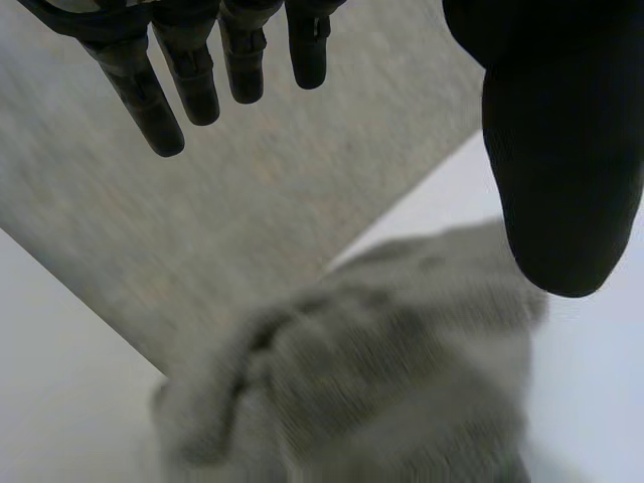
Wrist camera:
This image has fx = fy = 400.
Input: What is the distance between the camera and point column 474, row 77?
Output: 54.3 cm
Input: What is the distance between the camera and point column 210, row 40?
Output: 44.6 cm
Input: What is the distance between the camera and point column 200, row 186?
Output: 46.6 cm
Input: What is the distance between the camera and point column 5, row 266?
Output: 40.6 cm
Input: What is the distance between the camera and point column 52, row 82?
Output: 41.3 cm
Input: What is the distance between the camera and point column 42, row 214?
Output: 42.6 cm
